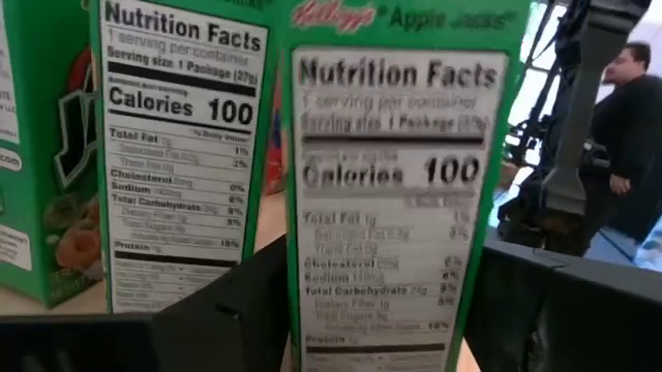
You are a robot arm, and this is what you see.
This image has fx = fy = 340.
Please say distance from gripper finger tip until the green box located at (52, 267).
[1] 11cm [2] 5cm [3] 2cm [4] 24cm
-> 1
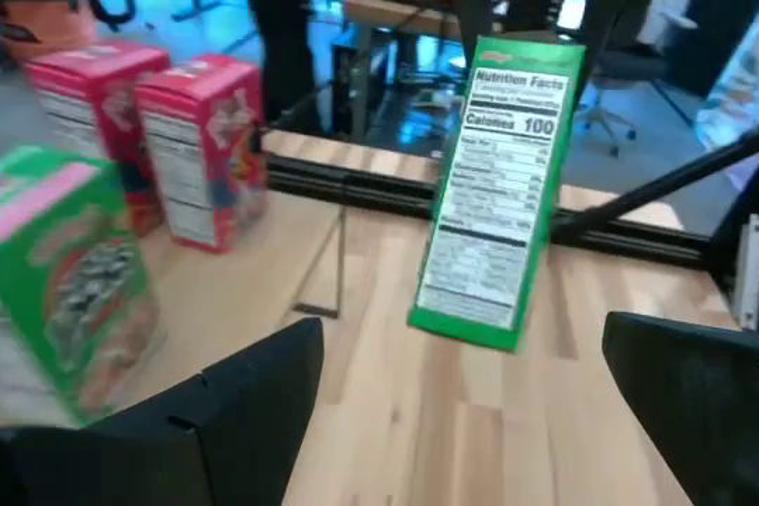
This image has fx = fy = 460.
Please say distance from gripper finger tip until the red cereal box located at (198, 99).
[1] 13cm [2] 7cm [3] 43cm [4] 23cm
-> 4
